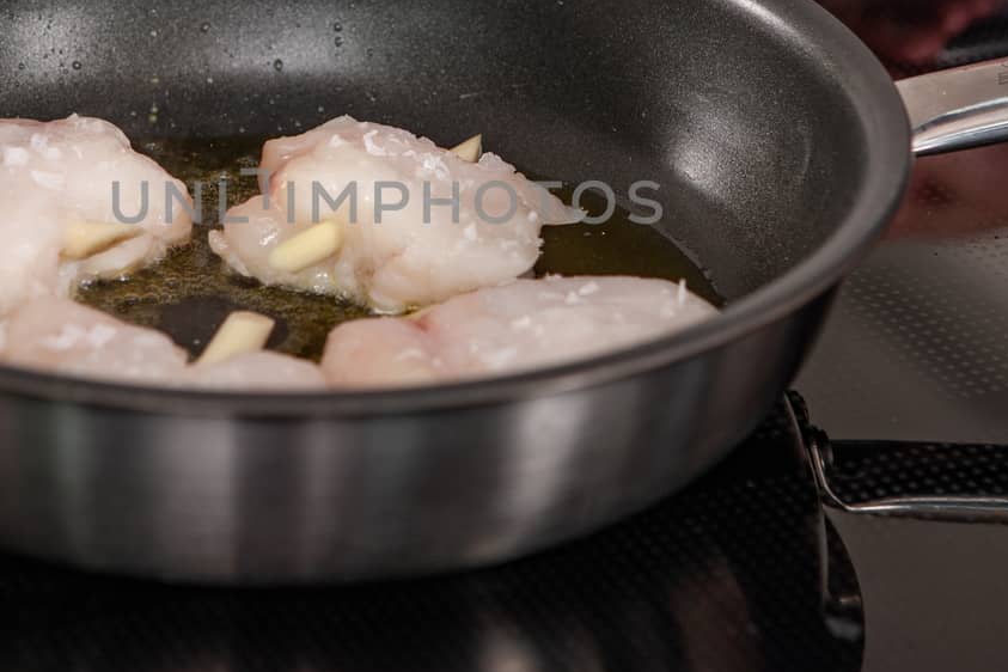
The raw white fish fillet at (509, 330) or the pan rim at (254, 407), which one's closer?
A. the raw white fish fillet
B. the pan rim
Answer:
B. the pan rim
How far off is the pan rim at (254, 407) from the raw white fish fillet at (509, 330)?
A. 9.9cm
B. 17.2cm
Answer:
A. 9.9cm
